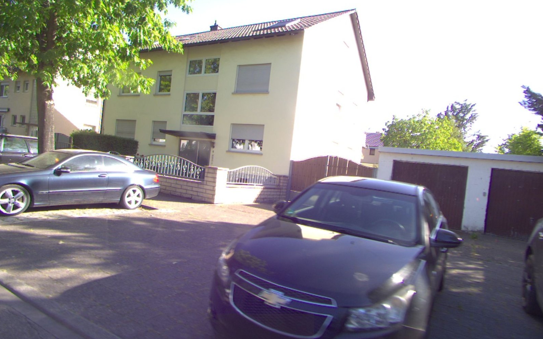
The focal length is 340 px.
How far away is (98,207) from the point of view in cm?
855

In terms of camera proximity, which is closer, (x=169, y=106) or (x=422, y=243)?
(x=422, y=243)

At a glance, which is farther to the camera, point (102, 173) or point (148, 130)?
point (148, 130)

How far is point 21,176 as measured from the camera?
6.74 m

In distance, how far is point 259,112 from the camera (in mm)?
15848

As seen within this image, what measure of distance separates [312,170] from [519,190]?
7205 millimetres

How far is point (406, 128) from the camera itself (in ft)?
133

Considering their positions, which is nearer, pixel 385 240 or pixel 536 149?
pixel 385 240

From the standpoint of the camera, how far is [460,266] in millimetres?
6341

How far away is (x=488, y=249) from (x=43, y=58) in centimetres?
1246

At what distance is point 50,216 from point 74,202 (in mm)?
736

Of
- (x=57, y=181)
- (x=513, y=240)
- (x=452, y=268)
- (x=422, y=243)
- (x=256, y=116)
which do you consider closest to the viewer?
(x=422, y=243)

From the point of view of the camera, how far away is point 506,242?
33.1 ft

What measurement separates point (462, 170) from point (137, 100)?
1756cm

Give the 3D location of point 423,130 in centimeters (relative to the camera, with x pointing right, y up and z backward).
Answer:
(1770, 437, -3931)

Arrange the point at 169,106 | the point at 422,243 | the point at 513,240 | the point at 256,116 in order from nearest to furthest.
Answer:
the point at 422,243
the point at 513,240
the point at 256,116
the point at 169,106

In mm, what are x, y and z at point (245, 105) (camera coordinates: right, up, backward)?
(-1248, 2956, -16276)

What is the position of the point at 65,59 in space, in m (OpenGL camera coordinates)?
(-6.02, 3.08, -9.84)

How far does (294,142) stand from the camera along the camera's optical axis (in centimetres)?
1504

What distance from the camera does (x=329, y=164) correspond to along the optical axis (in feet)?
45.9

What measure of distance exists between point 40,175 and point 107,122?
16.1m

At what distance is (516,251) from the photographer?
863cm

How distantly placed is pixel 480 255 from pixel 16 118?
34.2 m
